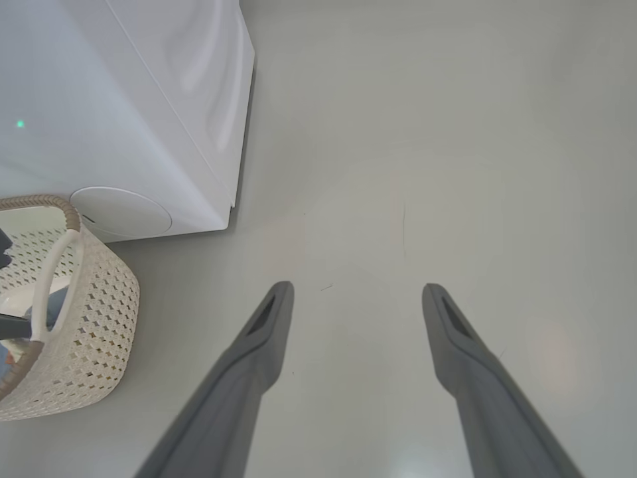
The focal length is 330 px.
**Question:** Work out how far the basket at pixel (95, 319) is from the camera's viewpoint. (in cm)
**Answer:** Around 33.1 cm

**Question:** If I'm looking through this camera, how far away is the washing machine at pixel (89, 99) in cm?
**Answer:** Around 26.0 cm

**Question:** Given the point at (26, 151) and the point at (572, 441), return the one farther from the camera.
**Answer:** The point at (26, 151)

